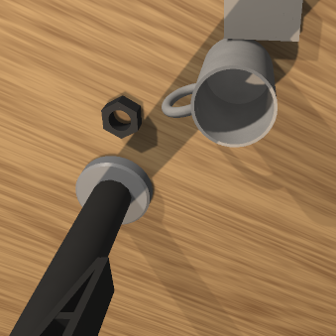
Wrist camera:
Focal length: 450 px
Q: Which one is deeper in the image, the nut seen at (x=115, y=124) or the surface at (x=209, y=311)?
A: The surface at (x=209, y=311).
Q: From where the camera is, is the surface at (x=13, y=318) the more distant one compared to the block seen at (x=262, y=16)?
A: Yes.
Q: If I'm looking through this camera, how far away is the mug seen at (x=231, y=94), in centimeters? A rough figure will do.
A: 49 cm.
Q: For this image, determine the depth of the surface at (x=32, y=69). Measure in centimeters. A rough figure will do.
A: 52 cm.
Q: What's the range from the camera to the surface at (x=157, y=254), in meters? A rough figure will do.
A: 0.62 m.
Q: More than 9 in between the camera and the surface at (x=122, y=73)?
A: Yes.
